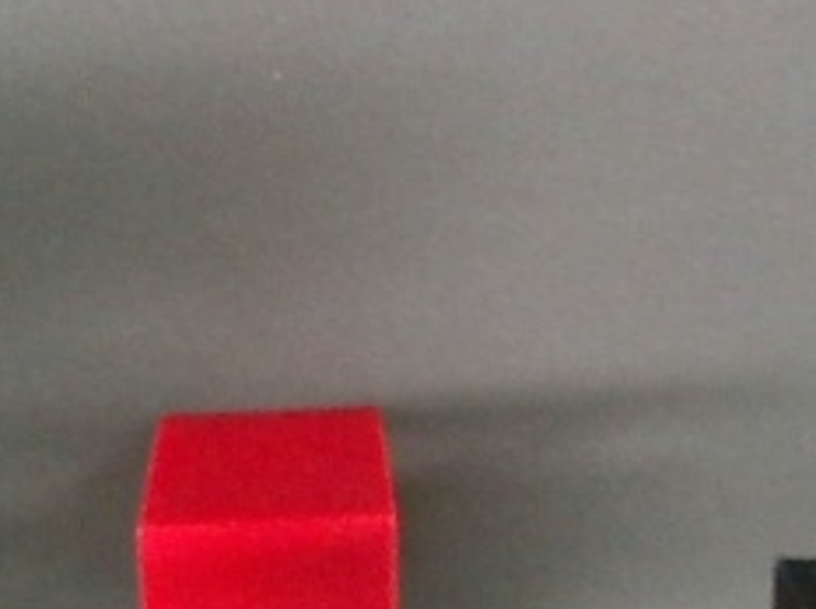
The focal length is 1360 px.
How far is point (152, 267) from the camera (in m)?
0.210
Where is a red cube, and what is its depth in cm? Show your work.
Position in the image: (267, 512)
Edge pixels: (143, 581), (395, 568)
Span in the image = sqrt((395 - 143)^2 + (581 - 568)^2) = 252 px
Actual span: about 3.3 cm
Depth = focal length * actual span / span in the image = 1360 * 3.3 / 252 = 17.8 cm
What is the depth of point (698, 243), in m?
0.220
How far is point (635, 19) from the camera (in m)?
0.212
